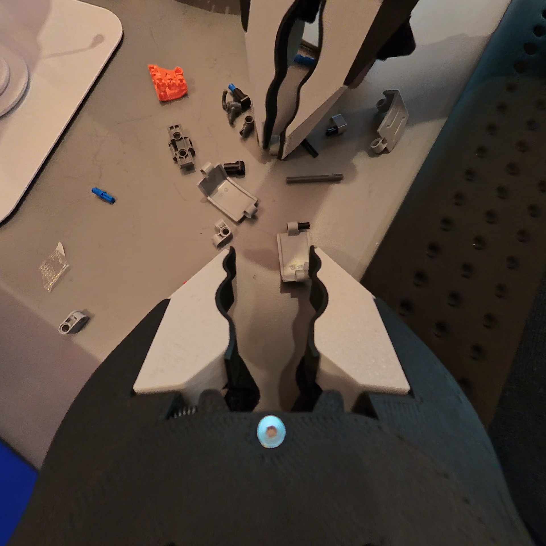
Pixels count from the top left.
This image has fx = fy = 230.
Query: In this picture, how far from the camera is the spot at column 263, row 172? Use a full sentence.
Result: The z-distance from the camera to the spot at column 263, row 172 is 182 millimeters.
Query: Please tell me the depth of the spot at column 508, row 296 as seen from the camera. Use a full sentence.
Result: From the lens, the spot at column 508, row 296 is about 143 millimeters away.
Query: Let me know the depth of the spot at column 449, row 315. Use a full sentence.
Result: From the look of it, the spot at column 449, row 315 is 140 millimeters from the camera.
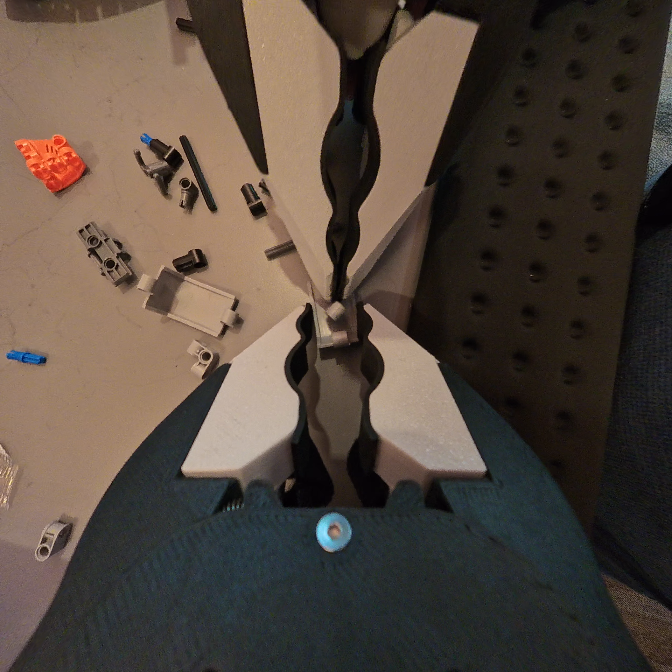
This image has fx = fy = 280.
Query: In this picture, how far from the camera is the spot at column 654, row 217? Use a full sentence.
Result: The z-distance from the camera to the spot at column 654, row 217 is 135 millimeters.
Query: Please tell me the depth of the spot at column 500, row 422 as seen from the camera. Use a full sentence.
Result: From the lens, the spot at column 500, row 422 is about 74 millimeters away.
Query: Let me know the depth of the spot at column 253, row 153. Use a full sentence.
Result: From the look of it, the spot at column 253, row 153 is 92 millimeters from the camera.
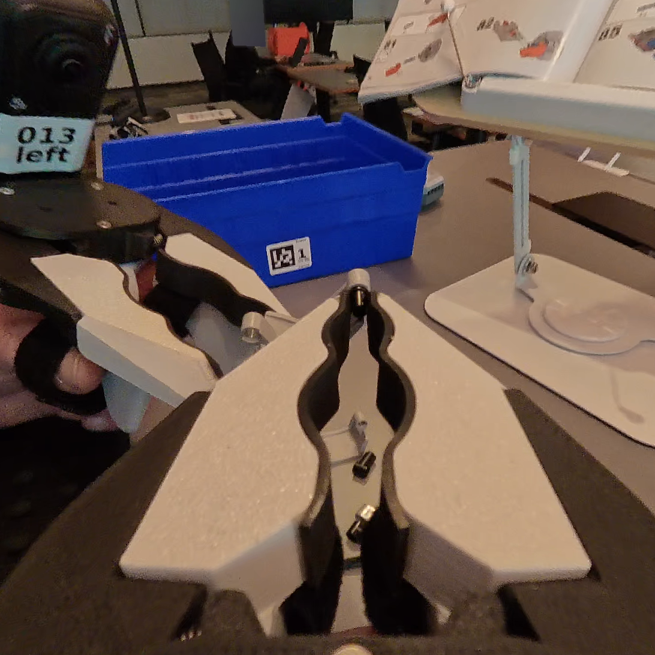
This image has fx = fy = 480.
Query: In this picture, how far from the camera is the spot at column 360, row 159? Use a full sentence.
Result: The z-distance from the camera to the spot at column 360, row 159 is 576 millimeters.
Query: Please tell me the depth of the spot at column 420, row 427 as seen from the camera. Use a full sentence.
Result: From the lens, the spot at column 420, row 427 is about 84 millimeters away.
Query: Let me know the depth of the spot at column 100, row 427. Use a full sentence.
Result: From the look of it, the spot at column 100, row 427 is 248 millimeters from the camera.
